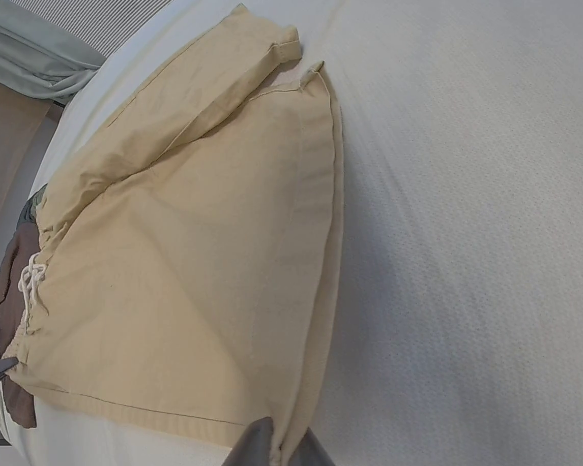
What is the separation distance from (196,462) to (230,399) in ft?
0.178

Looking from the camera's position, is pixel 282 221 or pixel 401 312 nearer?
pixel 401 312

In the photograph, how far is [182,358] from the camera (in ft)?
0.450

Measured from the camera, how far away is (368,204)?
0.130m

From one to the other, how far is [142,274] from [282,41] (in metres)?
0.217

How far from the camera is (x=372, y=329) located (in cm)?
10.6

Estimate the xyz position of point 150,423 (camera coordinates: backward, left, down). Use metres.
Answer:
(-0.129, 0.093, 0.122)

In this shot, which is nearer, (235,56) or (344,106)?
(344,106)

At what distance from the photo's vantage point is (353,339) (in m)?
0.107

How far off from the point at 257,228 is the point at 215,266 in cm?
3.2

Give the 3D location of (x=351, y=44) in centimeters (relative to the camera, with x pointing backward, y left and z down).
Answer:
(-18.3, -4.6, -14.5)

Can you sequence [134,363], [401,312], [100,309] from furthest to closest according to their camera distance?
[100,309]
[134,363]
[401,312]

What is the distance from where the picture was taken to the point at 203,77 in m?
0.242

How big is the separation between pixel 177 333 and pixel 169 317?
14mm

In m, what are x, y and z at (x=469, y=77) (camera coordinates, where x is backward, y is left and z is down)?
(-0.129, -0.102, -0.094)

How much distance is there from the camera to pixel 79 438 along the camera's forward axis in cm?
16.6

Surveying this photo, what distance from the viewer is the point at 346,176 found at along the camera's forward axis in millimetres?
142

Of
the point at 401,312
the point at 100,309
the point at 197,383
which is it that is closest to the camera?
the point at 401,312

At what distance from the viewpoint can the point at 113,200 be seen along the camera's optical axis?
235 mm

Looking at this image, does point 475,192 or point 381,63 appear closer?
point 475,192

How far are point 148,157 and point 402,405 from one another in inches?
10.36

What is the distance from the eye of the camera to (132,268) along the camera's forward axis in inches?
7.46

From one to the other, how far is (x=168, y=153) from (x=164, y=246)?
4.06 inches
